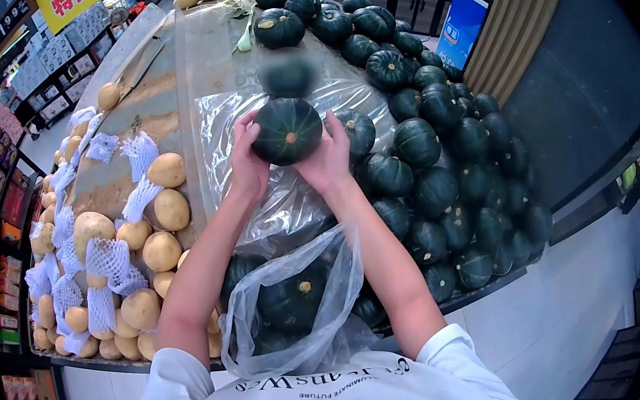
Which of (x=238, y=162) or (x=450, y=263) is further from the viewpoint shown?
(x=450, y=263)

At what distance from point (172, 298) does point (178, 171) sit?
0.715ft

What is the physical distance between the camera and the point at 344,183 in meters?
0.363

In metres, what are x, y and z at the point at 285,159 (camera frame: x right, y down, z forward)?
(-0.048, -0.059, 0.358)

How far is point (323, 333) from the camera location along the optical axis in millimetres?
279

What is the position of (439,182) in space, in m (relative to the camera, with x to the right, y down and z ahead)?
(0.205, -0.035, 0.403)

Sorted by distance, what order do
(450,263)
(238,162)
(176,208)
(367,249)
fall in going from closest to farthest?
1. (238,162)
2. (367,249)
3. (176,208)
4. (450,263)

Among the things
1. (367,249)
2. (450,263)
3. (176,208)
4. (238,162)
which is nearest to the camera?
(238,162)

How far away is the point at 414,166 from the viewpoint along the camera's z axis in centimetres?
42.4

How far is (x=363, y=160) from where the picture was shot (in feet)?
1.378

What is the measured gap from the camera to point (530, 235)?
1.503 feet

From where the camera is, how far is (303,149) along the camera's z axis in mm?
358

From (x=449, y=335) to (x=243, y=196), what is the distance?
1.047ft

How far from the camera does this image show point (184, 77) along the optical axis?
1.393ft

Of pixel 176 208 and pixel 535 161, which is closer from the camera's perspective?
pixel 176 208

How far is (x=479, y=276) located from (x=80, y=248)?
30.61 inches

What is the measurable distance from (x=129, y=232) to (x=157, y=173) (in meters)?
0.118

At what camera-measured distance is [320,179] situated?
379 millimetres

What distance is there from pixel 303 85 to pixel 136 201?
0.361 m

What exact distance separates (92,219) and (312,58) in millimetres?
525

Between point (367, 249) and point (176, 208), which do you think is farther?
point (176, 208)

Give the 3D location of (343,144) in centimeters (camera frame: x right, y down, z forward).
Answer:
(3.3, -7.9, 35.0)

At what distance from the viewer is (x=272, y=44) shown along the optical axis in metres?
0.448
